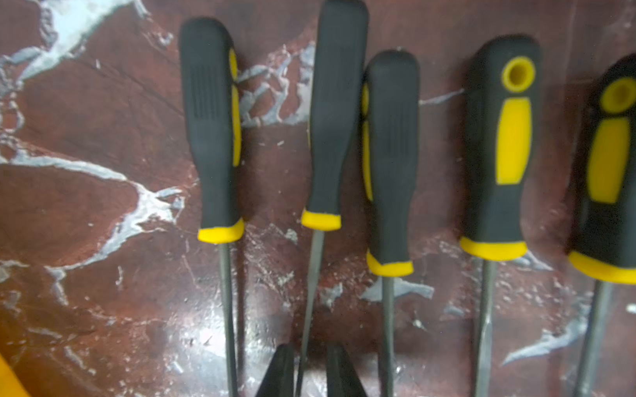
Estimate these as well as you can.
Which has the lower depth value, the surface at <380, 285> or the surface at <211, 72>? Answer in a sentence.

Between the surface at <211, 72> and the surface at <380, 285>, the nearer to the camera turns out to be the surface at <211, 72>.

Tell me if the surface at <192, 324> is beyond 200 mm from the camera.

No

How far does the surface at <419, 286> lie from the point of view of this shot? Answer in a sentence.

From the look of it, the surface at <419, 286> is 97 mm from the camera.

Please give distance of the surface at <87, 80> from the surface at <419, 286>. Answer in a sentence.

Measured point to point, the surface at <87, 80> and the surface at <419, 286> are 138 mm apart.

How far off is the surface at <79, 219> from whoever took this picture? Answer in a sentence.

The surface at <79, 219> appears at a camera distance of 96 mm.

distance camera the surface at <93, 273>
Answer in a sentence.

The z-distance from the camera to the surface at <93, 273> is 99 mm.

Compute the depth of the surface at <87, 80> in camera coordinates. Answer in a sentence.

From the lens, the surface at <87, 80> is about 91 mm away.

